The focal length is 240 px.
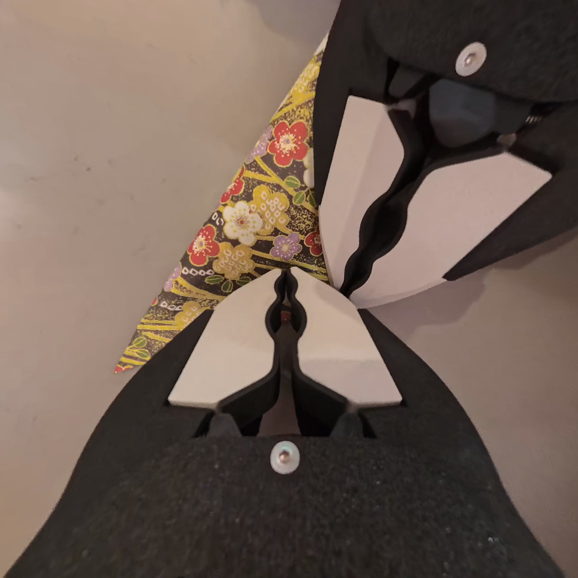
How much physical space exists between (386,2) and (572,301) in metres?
0.179

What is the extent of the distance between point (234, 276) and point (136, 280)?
0.067 m

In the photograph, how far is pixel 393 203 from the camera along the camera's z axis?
0.110 meters

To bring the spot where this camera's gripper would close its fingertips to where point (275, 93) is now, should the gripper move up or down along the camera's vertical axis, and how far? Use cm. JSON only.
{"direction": "up", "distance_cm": 11.5}

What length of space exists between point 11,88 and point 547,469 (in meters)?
0.403

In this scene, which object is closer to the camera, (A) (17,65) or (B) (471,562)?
(B) (471,562)

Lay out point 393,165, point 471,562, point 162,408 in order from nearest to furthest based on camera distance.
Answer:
point 471,562
point 162,408
point 393,165

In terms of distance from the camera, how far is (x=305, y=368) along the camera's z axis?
72 mm

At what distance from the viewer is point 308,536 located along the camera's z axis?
39mm

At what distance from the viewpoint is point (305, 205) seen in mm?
120

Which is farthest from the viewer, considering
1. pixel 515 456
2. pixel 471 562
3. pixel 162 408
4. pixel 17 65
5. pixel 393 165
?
pixel 17 65

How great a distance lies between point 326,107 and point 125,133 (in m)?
0.141

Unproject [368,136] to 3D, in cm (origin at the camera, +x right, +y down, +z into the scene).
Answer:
(2.7, -5.3, 8.4)

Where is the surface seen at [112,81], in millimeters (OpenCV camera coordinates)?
(-115, -135, 158)

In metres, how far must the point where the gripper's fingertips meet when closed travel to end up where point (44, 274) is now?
0.152

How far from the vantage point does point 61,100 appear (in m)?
0.158

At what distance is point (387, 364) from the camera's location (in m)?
0.073

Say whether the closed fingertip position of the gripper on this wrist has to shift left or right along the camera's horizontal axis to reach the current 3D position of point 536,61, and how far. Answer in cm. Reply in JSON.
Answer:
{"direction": "right", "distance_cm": 5.5}

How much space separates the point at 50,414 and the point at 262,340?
16.2 centimetres

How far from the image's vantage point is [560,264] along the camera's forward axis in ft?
0.466

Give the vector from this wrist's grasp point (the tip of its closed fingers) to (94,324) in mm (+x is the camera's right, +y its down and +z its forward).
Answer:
(-119, 32, 6)

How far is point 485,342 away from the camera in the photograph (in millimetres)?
141

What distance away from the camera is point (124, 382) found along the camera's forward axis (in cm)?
14.7

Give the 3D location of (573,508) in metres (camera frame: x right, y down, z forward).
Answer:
(0.157, 0.121, 0.134)

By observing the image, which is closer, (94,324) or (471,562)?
(471,562)

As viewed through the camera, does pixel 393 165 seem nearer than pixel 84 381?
Yes

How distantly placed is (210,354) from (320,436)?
4.00 inches
